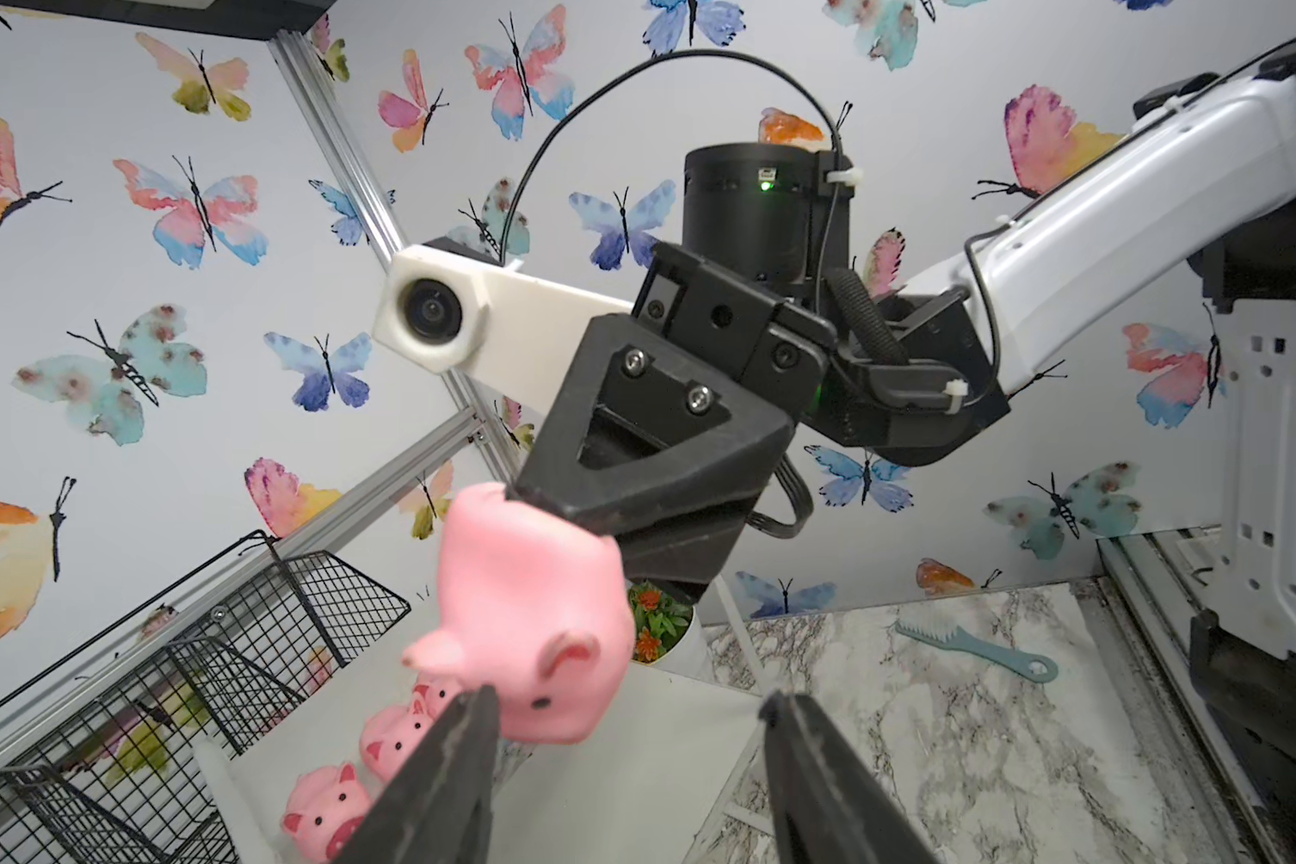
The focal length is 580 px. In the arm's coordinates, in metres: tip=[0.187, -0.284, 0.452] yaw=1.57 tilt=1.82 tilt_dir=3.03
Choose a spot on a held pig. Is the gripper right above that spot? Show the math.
Held pig: pixel (532, 631)
Going straight down, the gripper lands at: (625, 713)
Offset right in the picture ≈ -0.007 m
Offset up in the picture ≈ -0.002 m
Picture right, in the arm's axes = (cos(yaw), sin(yaw)) = (cos(1.57), sin(1.57)) = (0.001, 1.000)
Picture up, in the arm's axes = (-sin(yaw), cos(yaw)) = (-1.000, 0.001)
Move = offset right × picture right + offset up × picture up = -0.007 × (0.001, 1.000) + (-0.002) × (-1.000, 0.001) = (0.002, -0.007) m
New position = tip + move = (0.187, -0.284) + (0.002, -0.007) = (0.189, -0.291) m
Length of the move = √(0.002² + (-0.007)²) = 0.007 m
Lined up (within 0.02 m)? 0.007 < 0.02, so yes
